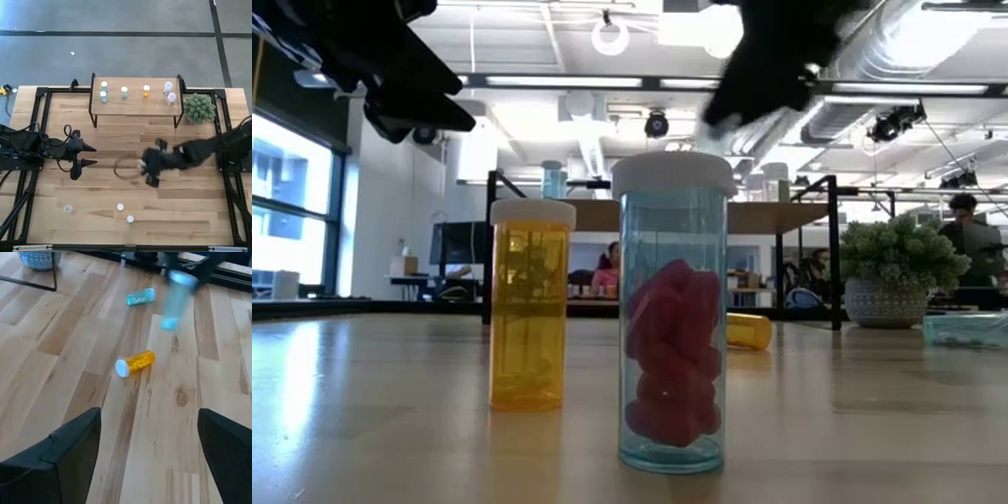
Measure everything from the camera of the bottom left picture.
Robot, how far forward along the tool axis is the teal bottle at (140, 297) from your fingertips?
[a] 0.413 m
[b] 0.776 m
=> a
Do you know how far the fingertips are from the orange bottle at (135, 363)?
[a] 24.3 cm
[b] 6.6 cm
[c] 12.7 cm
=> a
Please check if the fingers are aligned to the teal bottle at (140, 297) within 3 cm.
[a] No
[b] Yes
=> a
